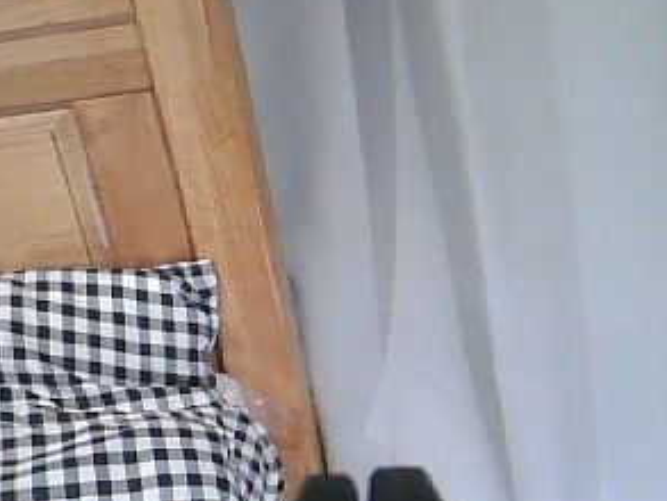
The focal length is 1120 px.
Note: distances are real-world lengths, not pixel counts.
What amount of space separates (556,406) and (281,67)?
1.296 feet

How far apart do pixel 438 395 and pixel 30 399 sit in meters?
0.433

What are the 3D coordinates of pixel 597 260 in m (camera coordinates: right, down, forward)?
(0.236, 0.009, 1.007)

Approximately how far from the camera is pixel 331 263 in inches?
41.31

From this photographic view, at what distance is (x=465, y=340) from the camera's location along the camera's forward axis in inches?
40.38

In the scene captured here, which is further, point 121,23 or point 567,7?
point 567,7

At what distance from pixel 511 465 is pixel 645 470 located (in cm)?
12.8

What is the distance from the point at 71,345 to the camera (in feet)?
2.808

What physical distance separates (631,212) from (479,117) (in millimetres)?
175

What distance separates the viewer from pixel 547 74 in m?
0.948

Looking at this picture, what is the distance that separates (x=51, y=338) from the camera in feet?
2.806

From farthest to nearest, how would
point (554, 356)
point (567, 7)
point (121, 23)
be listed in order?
point (554, 356)
point (567, 7)
point (121, 23)

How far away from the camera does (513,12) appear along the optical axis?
36.01 inches

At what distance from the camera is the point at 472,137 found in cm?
92.1

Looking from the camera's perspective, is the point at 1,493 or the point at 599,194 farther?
the point at 599,194

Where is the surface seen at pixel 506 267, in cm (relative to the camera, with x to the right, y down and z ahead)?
(14.9, 1.5, 97.1)

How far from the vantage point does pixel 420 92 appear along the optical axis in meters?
0.950

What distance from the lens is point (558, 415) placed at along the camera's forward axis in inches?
40.83

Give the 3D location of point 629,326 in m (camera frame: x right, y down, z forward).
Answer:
(0.269, 0.069, 1.026)

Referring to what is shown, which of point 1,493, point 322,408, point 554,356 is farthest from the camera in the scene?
point 322,408

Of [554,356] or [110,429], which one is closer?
[110,429]

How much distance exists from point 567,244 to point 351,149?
0.687 feet

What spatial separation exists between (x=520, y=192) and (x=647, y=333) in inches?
7.47
